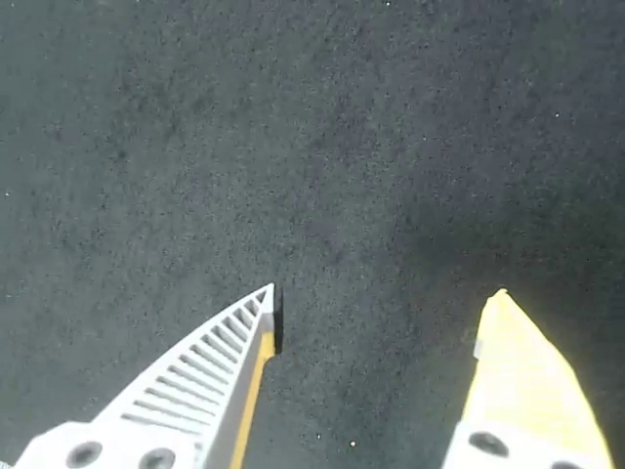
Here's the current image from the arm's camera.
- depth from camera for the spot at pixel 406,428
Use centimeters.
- approx. 18.9 centimeters
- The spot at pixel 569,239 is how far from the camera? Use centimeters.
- approx. 16.9 centimeters
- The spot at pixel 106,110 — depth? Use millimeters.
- approx. 203 millimeters
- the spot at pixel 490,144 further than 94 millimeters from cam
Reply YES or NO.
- YES
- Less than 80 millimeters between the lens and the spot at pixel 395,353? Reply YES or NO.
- NO
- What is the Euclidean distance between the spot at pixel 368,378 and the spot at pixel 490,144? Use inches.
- approx. 4.2 inches
